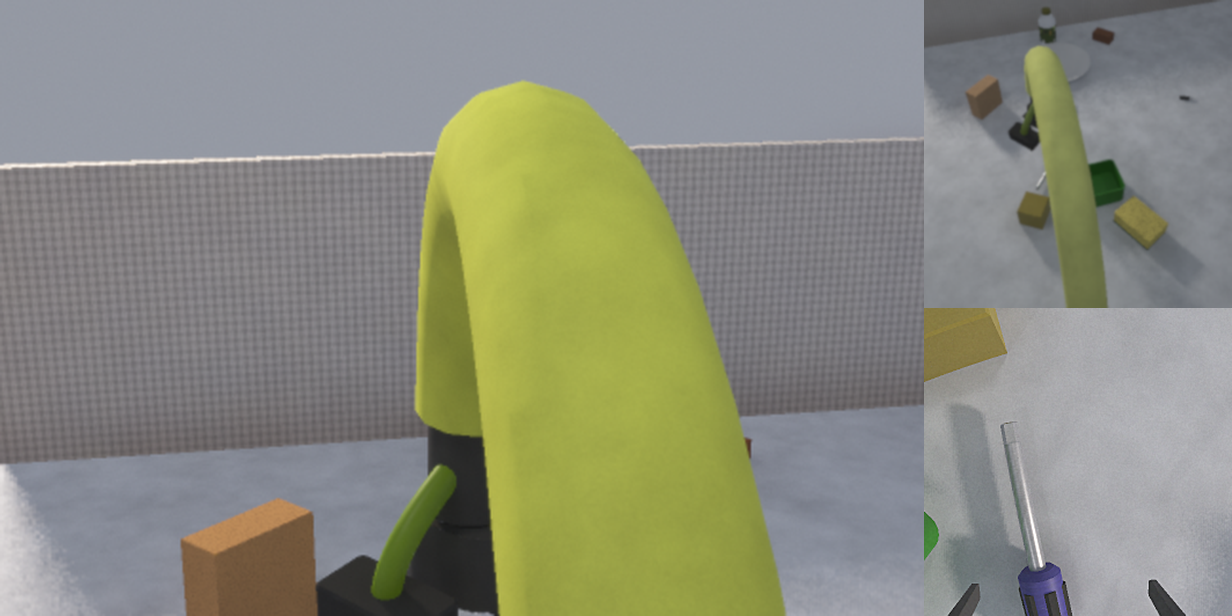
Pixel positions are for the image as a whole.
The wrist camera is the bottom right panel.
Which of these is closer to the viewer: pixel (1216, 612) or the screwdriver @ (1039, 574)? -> It's the screwdriver @ (1039, 574).
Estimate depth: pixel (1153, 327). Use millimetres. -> About 168 millimetres from the camera.
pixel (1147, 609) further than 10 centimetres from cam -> yes
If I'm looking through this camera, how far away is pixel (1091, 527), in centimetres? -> It's 17.2 centimetres away.
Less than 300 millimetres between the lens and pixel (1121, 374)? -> yes
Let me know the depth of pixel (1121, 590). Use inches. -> About 6.9 inches.
